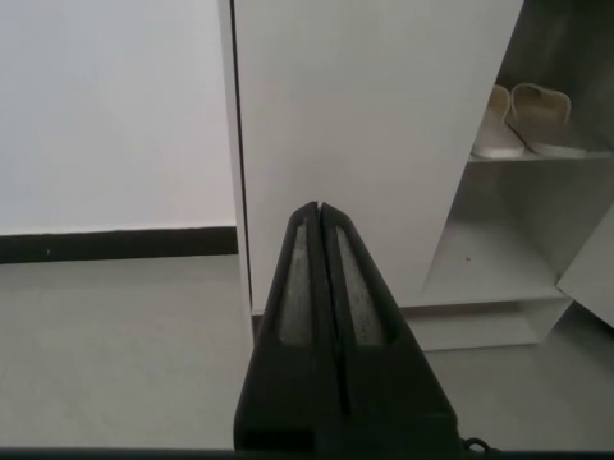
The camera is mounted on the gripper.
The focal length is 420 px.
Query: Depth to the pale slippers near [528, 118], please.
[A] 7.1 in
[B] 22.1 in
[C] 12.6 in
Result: [B] 22.1 in
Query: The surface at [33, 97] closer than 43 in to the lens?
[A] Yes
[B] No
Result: [A] Yes
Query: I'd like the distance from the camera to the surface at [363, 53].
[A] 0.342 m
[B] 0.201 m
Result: [A] 0.342 m
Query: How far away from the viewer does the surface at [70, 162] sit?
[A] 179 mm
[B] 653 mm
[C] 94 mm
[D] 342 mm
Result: [B] 653 mm
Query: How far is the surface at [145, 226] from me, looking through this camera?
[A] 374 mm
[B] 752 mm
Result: [B] 752 mm
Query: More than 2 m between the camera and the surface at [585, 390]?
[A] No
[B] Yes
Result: [A] No
